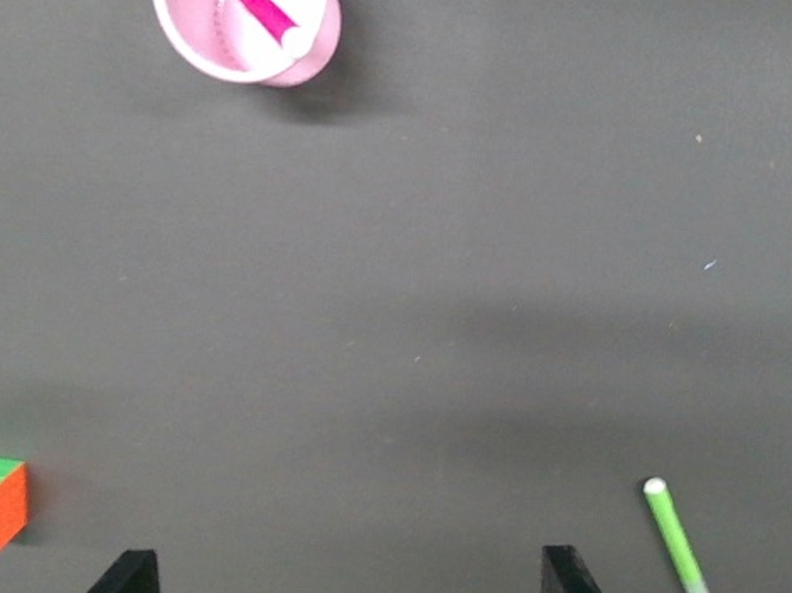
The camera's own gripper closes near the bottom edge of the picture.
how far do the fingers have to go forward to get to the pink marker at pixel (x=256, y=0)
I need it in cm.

Approximately 22.4 cm

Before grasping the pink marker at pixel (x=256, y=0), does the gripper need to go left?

Yes

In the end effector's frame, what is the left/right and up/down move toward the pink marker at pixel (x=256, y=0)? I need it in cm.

Left 6.8 cm, up 23.8 cm

